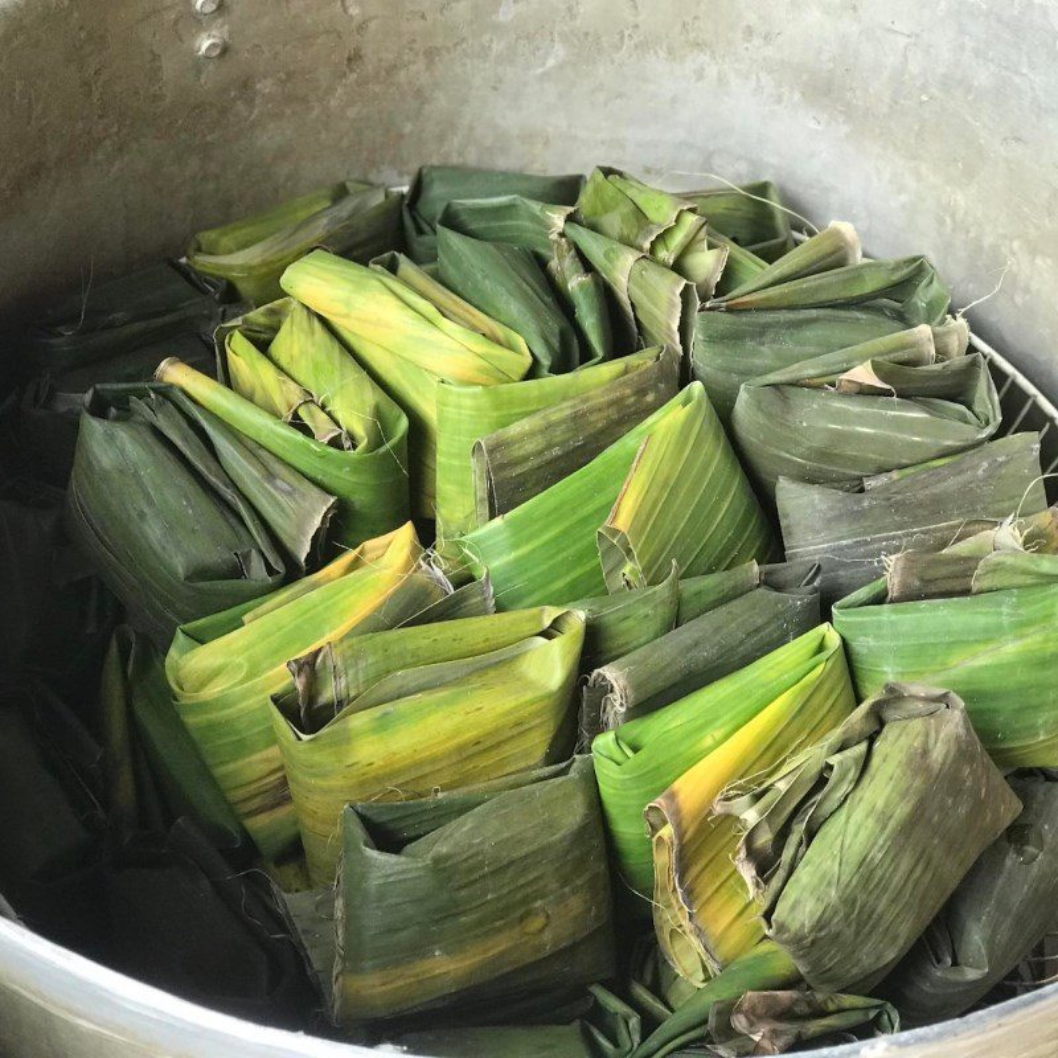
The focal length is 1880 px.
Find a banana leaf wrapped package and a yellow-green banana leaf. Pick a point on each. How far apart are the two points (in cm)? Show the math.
Banana leaf wrapped package: at (709, 839), depth ≈ 76.5 cm
Yellow-green banana leaf: at (296, 236), depth ≈ 102.6 cm
Difference across the image ≈ 35.0 cm
Depth difference = 102.6 − 76.5 = 26.1 cm
Distance = √(difference across the image² + depth difference²) = √(35.0² + 26.1²) = 43.7 cm
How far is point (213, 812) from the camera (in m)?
0.865
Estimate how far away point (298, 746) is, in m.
0.782
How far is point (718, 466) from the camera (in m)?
0.882
